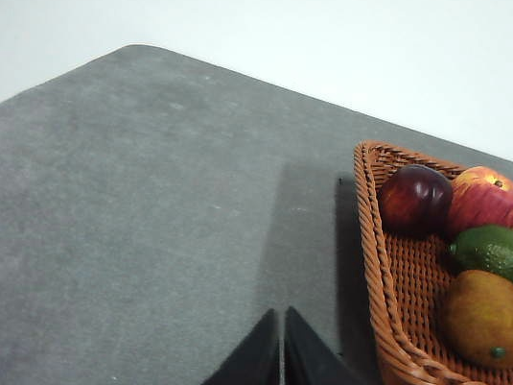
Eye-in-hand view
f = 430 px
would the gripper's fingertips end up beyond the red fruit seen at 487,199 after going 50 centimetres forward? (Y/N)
Y.
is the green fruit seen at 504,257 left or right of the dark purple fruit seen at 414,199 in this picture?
Right.
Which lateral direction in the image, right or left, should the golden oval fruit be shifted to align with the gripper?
Left.
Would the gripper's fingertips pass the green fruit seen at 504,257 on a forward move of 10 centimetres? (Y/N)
N.
